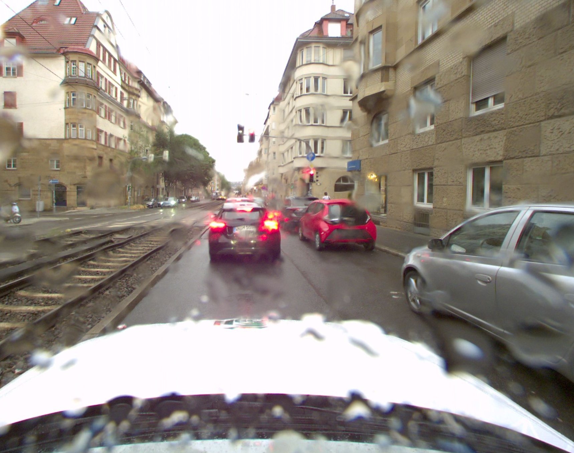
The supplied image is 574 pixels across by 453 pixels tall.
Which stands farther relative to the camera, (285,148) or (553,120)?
(285,148)

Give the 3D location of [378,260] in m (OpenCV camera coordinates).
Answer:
(2.10, 0.77, 8.37)

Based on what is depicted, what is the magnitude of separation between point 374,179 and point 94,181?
3043cm

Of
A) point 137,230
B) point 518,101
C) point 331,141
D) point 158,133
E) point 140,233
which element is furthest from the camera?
point 158,133

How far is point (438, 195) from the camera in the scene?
39.0 feet

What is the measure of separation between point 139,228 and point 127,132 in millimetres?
34826

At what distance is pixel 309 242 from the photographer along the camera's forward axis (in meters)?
11.1

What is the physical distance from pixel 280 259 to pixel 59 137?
112 ft

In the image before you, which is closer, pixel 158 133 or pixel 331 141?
pixel 331 141

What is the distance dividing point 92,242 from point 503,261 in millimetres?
11794

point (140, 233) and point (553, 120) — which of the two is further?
point (140, 233)

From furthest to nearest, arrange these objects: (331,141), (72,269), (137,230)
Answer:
(331,141) → (137,230) → (72,269)

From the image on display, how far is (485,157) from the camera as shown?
9.72 meters

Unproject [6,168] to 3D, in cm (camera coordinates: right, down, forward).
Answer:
(-2989, -590, 2991)

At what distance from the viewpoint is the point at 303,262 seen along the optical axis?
7853 millimetres

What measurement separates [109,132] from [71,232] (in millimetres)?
29471

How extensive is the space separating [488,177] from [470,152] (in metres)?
0.91

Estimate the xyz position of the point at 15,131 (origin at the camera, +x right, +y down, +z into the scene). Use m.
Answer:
(-28.64, -9.73, 29.39)

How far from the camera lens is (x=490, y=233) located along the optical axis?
3.44 meters

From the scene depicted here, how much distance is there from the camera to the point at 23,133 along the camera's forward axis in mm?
29586

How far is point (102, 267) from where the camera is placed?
24.0ft

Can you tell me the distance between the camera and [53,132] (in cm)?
3008

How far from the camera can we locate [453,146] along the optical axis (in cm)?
1095
